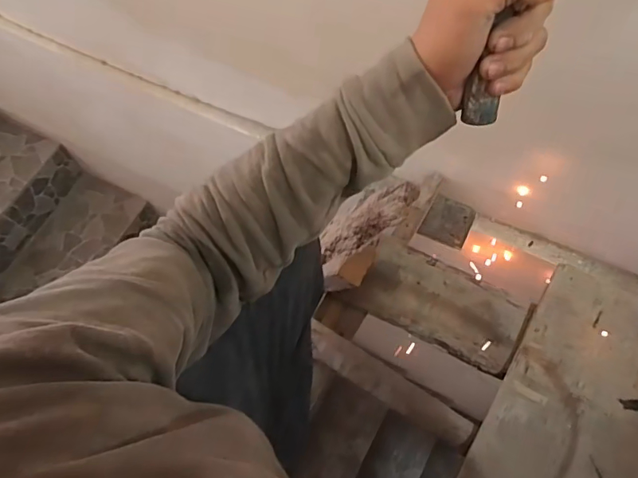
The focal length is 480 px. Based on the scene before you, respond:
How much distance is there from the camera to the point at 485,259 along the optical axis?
95.1 centimetres

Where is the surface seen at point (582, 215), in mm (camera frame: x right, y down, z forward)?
(446, -40, 793)

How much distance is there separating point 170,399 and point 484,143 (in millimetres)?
734

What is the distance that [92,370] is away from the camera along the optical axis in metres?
0.228

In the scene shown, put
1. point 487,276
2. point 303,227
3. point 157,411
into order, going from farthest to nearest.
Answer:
point 487,276, point 303,227, point 157,411

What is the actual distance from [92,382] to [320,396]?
7.468ft

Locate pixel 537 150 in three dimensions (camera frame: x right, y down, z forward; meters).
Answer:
(0.360, -0.145, 0.780)

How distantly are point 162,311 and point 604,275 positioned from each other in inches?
33.12

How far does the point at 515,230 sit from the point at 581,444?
39.5cm

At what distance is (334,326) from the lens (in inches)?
32.28

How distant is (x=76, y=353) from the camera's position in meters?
0.226

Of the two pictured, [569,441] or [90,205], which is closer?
[569,441]

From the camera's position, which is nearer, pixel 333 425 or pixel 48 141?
pixel 48 141

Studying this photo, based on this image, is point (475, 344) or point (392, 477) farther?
point (392, 477)

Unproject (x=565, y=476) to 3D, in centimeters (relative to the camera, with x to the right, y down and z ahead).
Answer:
(34.7, 33.5, 64.8)

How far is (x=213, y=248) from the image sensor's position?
0.372m

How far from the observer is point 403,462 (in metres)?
2.498

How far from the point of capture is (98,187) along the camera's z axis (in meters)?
2.183

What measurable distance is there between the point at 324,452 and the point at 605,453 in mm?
1950

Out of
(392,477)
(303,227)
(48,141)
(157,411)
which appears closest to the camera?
(157,411)

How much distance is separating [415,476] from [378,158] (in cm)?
249.9

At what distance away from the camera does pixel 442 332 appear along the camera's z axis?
2.481 ft

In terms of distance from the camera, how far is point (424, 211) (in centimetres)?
88.6
